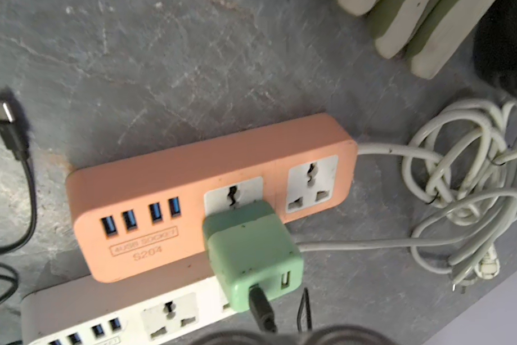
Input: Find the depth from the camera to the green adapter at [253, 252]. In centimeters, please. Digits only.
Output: 18.7
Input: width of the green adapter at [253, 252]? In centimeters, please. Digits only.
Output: 4.2
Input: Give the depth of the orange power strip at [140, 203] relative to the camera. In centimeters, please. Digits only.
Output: 17.8
